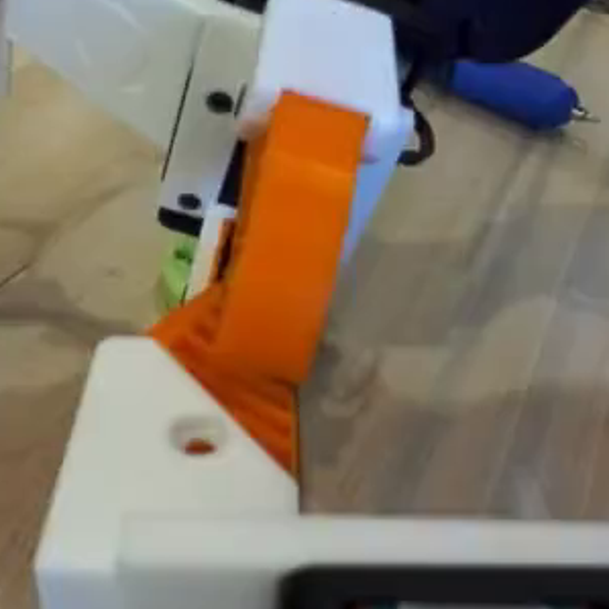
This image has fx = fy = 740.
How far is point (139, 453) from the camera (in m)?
0.099
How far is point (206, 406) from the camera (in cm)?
10.8
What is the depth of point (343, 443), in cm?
35.2
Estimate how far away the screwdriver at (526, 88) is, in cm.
59.7
